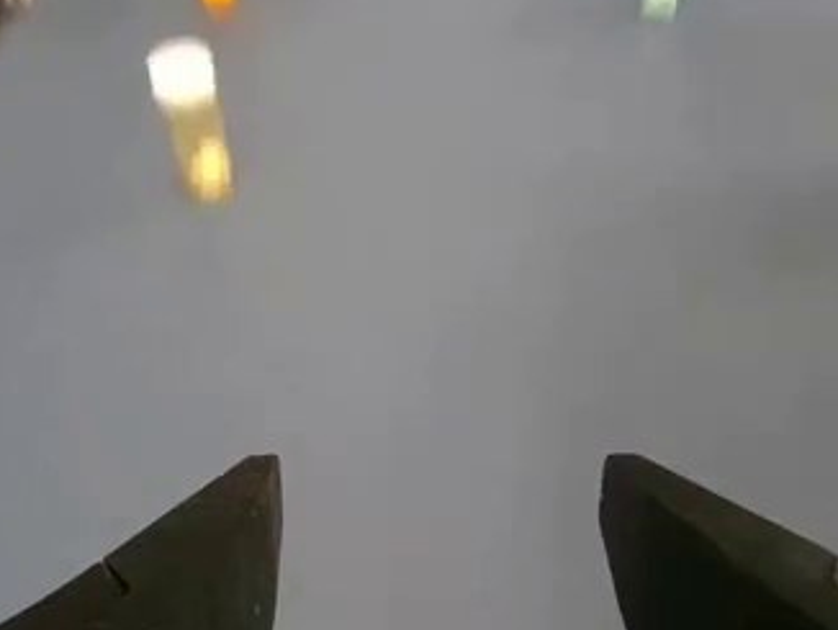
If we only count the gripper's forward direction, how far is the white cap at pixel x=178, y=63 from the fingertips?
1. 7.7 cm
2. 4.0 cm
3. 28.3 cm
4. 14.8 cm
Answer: 3. 28.3 cm
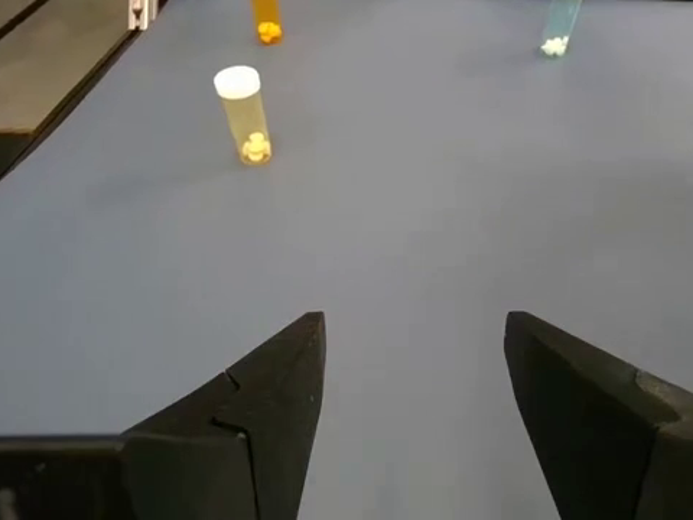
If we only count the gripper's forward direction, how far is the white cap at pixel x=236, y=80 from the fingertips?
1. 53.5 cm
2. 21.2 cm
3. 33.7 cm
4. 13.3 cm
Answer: 2. 21.2 cm
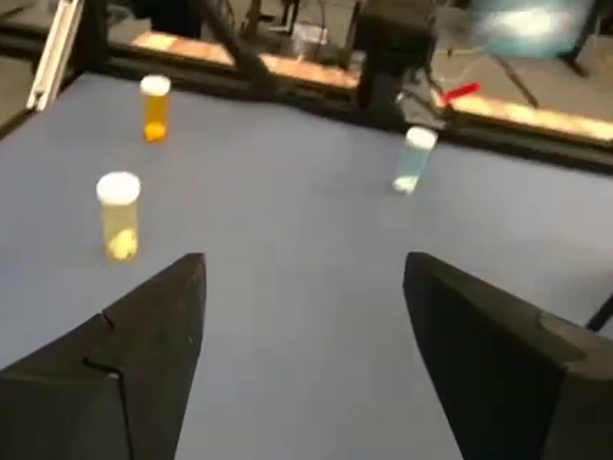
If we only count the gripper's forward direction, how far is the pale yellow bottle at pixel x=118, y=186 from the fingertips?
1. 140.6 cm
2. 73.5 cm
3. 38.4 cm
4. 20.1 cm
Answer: 4. 20.1 cm
